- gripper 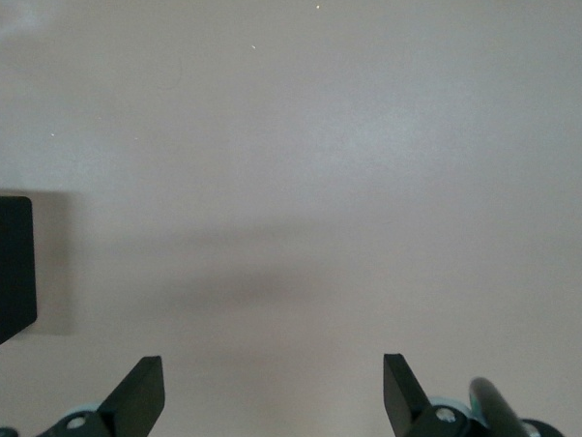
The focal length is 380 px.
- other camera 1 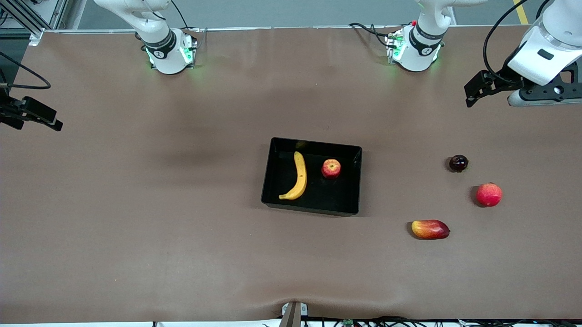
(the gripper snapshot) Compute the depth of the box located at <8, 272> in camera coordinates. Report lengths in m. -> ~0.588 m.
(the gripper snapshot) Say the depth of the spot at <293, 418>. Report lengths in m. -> ~0.659 m.
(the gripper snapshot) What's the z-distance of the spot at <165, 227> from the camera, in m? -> ~0.634 m.
